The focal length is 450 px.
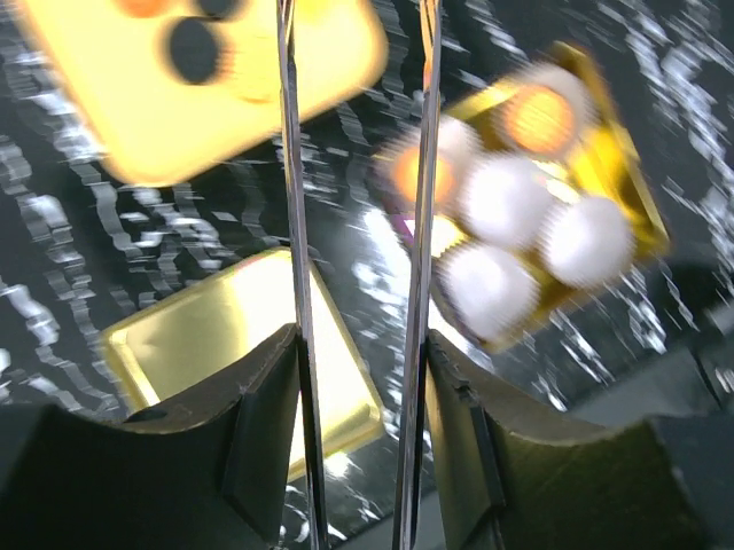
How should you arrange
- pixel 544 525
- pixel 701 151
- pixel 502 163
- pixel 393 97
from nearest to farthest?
1. pixel 544 525
2. pixel 502 163
3. pixel 393 97
4. pixel 701 151

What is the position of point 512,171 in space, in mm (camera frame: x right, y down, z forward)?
(106, -80, 331)

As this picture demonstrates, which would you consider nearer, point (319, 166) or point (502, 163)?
point (502, 163)

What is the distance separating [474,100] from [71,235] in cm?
32.3

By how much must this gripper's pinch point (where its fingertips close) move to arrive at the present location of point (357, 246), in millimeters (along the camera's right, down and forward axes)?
(-7, -45, 214)

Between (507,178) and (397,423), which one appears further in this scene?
(397,423)

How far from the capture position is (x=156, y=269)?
351mm

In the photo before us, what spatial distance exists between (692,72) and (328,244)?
33.6cm

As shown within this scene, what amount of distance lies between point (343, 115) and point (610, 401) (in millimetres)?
340

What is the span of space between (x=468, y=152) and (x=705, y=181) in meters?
0.224

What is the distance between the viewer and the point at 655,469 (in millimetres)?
36

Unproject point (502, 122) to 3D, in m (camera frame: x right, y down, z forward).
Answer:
(0.103, -0.121, 0.342)

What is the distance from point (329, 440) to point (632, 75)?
0.397 m

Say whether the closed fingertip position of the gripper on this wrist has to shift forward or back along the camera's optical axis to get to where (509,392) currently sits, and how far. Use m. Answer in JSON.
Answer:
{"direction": "back", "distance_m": 0.059}

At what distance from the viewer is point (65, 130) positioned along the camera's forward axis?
333 millimetres

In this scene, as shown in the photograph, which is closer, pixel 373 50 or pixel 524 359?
pixel 373 50

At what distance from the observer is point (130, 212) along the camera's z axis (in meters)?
0.344

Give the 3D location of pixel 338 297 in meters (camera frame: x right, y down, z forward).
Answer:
(-0.024, 0.015, 0.367)

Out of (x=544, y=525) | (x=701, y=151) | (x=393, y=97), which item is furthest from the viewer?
(x=701, y=151)

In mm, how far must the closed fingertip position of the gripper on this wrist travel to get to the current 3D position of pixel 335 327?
221

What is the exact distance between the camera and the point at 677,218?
38.5 cm

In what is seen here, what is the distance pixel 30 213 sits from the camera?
33.8 centimetres

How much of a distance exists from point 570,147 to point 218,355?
0.325 m

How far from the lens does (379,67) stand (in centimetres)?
34.7

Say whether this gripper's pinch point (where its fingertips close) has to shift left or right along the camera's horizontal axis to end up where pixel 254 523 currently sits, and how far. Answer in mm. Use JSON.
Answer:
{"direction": "left", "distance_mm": 21}

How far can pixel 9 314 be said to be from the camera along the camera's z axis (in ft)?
1.134

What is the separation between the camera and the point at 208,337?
361 millimetres
